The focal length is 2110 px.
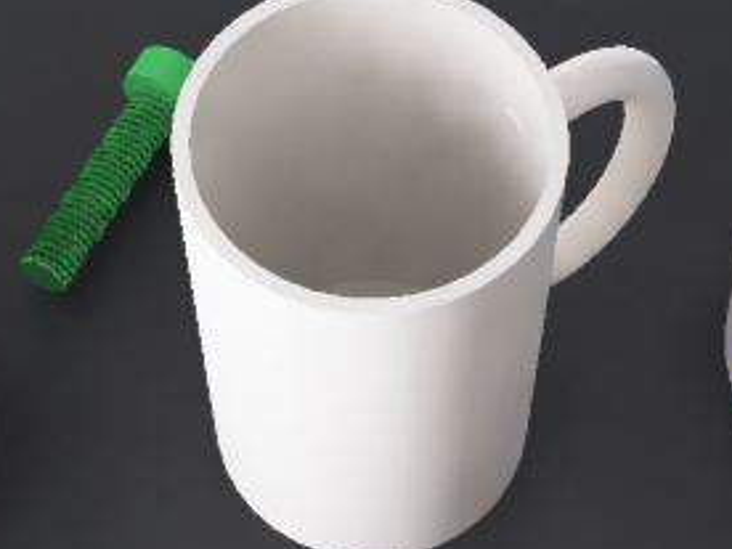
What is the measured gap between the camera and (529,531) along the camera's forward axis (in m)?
0.45

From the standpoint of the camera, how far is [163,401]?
464 millimetres

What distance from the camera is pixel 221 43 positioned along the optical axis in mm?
374

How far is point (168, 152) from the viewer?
49.5 cm

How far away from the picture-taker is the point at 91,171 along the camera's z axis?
1.565ft

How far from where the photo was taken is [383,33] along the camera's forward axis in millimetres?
391
